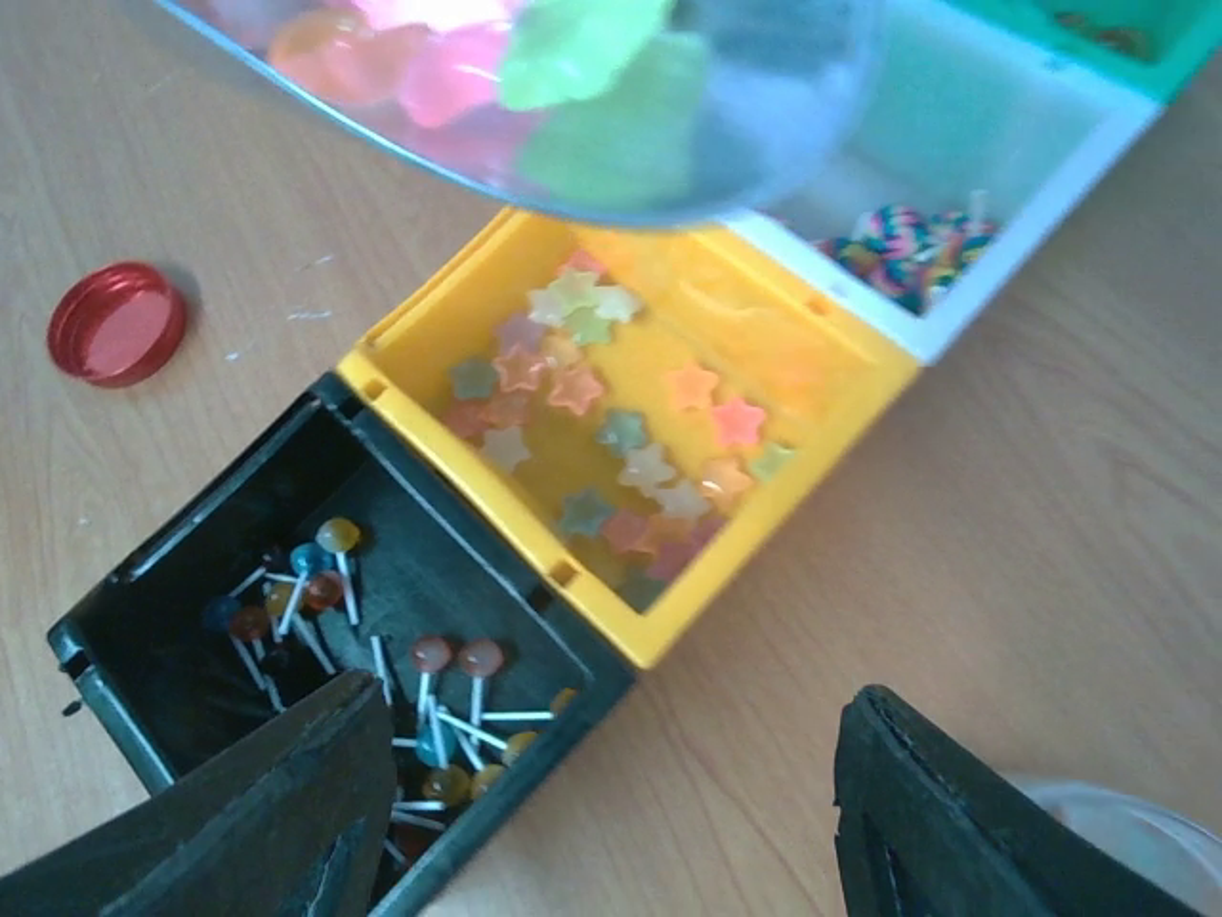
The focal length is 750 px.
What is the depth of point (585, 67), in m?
0.075
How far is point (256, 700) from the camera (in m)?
0.284
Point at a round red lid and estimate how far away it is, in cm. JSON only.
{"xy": [117, 325], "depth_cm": 36.7}
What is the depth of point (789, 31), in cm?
7.1
